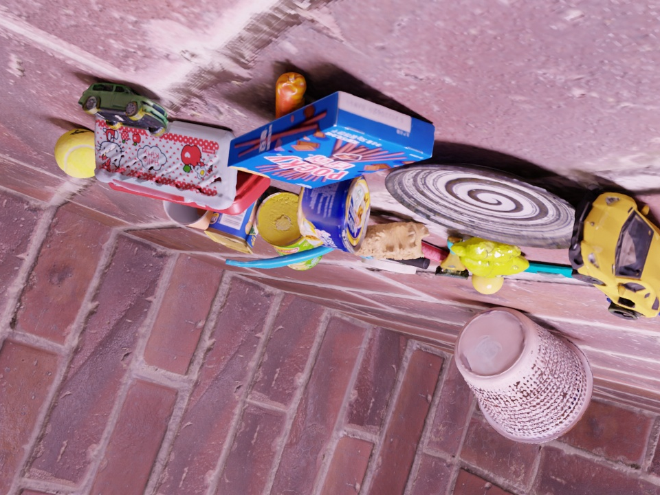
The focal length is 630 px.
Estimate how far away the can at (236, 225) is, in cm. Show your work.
Opposite edges: (204, 231), (257, 231)
Physical size across the line of sight ≈ 7.1 cm
Apparent size = 257 − 204 = 53 px
Depth = focal length × physical size ÷ apparent size = 630 × 7.1 ÷ 53 = 84.4 cm
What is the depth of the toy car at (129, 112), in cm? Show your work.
Opposite edges: (87, 88), (164, 132)
Physical size across the line of sight ≈ 8.4 cm
Apparent size = √((164 − 87)² + (132 − 88)²) = 89 px
Depth = focal length × physical size ÷ apparent size = 630 × 8.4 ÷ 89 = 59.5 cm
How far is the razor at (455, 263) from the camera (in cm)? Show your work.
Opposite edges: (451, 236), (451, 276)
Physical size across the line of sight ≈ 4.9 cm
Apparent size = 276 − 236 = 40 px
Depth = focal length × physical size ÷ apparent size = 630 × 4.9 ÷ 40 = 77.2 cm
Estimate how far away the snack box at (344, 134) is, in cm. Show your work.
Opposite edges: (229, 165), (416, 118)
Physical size across the line of sight ≈ 14.7 cm
Apparent size = √((416 − 229)² + (165 − 118)²) = 193 px
Depth = focal length × physical size ÷ apparent size = 630 × 14.7 ÷ 193 = 48.0 cm
